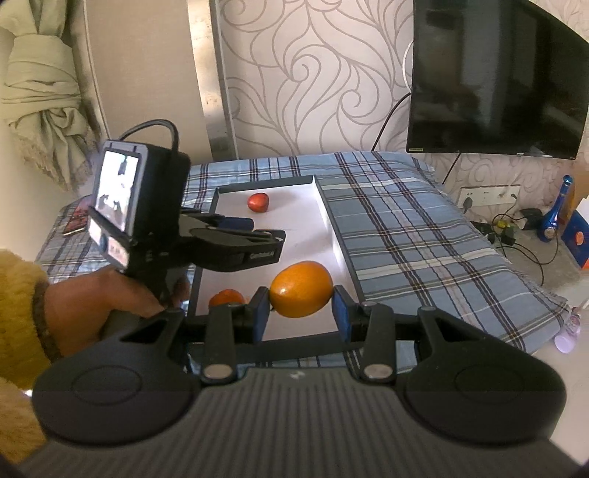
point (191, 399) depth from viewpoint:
4.5 centimeters
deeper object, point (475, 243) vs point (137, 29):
point (137, 29)
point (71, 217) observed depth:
48.6 centimeters
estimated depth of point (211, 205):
41.3 centimeters
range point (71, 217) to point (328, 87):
71.6 centimeters
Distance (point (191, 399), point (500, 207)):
121.3 centimeters
